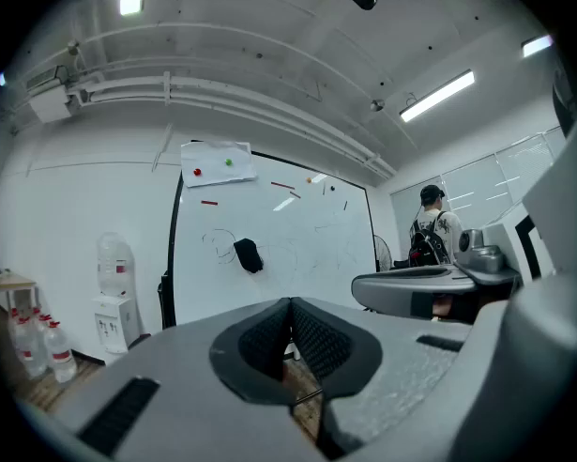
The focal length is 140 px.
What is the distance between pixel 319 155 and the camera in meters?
2.052

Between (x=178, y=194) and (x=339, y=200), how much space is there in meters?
0.852

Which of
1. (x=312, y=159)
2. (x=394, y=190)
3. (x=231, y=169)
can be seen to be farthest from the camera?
(x=394, y=190)

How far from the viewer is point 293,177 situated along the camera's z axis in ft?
2.381

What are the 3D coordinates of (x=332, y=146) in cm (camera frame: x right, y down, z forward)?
(64.1, -123.1, 182.0)

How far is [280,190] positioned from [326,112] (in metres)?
1.951

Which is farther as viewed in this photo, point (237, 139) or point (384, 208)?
point (384, 208)

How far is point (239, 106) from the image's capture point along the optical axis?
116.3 centimetres

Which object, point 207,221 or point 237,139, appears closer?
point 207,221

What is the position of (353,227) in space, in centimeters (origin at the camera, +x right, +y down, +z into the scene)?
(42.6, -2.1, 88.4)

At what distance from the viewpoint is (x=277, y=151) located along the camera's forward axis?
169.1 cm

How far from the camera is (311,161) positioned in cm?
193.4

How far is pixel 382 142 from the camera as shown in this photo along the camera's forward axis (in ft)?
7.196

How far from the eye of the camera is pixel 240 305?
49.0cm

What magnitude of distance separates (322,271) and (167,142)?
197.8cm

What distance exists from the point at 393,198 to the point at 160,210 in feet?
12.284

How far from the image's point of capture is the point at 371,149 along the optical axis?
227.8 cm

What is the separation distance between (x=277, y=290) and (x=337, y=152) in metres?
2.219

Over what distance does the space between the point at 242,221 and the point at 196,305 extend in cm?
36.4

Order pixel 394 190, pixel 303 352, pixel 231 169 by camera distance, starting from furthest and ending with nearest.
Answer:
pixel 394 190 > pixel 231 169 > pixel 303 352

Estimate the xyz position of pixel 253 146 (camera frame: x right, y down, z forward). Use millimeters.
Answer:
(-425, -1033, 1559)

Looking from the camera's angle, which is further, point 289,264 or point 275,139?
point 275,139

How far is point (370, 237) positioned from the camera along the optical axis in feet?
3.167
